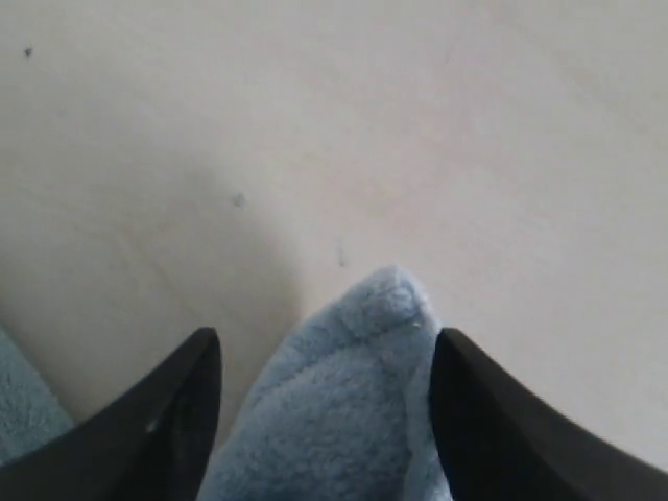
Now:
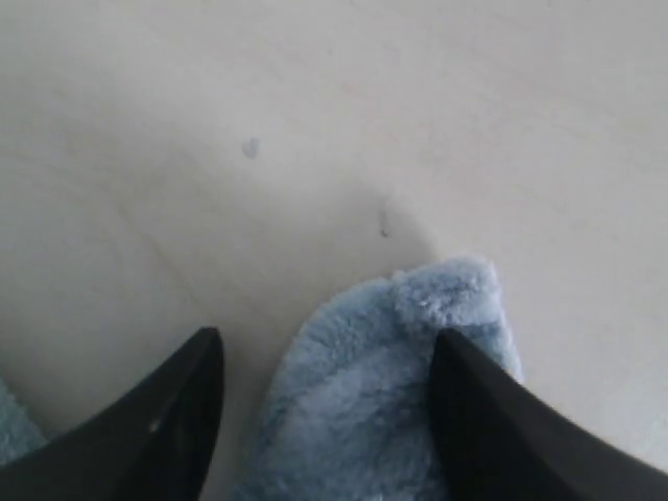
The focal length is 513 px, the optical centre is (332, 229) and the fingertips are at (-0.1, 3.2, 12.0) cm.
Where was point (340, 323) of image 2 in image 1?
[308, 333]
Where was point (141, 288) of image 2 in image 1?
[150, 303]
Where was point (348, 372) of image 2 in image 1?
[311, 369]
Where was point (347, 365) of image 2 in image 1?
[310, 364]
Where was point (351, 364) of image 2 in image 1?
[314, 364]
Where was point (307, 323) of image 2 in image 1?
[288, 335]
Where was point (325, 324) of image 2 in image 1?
[297, 333]
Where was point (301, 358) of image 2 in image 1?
[279, 360]
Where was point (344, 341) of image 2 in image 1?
[309, 347]
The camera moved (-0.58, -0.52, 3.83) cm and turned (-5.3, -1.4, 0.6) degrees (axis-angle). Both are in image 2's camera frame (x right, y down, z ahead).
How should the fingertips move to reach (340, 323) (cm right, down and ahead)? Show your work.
Match in image 1: (308, 333)
Lens distortion: small
With the camera's turn undone = (308, 333) rotated by (5.3, 1.4, -0.6) degrees = (322, 284)
Parallax in y = 284 − 323 = -39 px
Pixels from centre = 284 − 229 = 55 px
Depth = (focal length × move down − pixels from centre × move ahead) / parallax = (513 × (-0.52) − 55 × 3.83) / (-39) = (-266.76 − 210.65) / (-39) = -477.41 / (-39) = 12.2 cm
Right of the camera = (x − centre x) × depth / focal length = (340 − 332) × 12.2 / 513 = 0.2 cm
Down from the camera = (y − centre y) × depth / focal length = (323 − 229) × 12.2 / 513 = 2.2 cm
From the fingertips = (right, down, depth) − fingertips = (0.2, 2.2, 12.2) − (-0.1, 3.2, 12.0) = (0.3, -1.0, 0.2) cm
Between the fingers? maybe
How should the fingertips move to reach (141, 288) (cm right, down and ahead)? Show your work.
Match in image 1: (150, 303)
Lens distortion: small
With the camera's turn undone = (150, 303) rotated by (5.3, 1.4, -0.6) degrees = (166, 256)
Parallax in y = 256 − 288 = -32 px
Pixels from centre = 256 − 229 = 27 px
Depth = (focal length × move down − pixels from centre × move ahead) / parallax = (513 × (-0.52) − 27 × 3.83) / (-32) = (-266.76 − 103.41) / (-32) = -370.17 / (-32) = 11.6 cm
Right of the camera = (x − centre x) × depth / focal length = (141 − 332) × 11.6 / 513 = -4.3 cm
Down from the camera = (y − centre y) × depth / focal length = (288 − 229) × 11.6 / 513 = 1.3 cm
From the fingertips = (right, down, depth) − fingertips = (-4.3, 1.3, 11.6) − (-0.1, 3.2, 12.0) = (-4.2, -1.9, -0.4) cm
Between the fingers? maybe
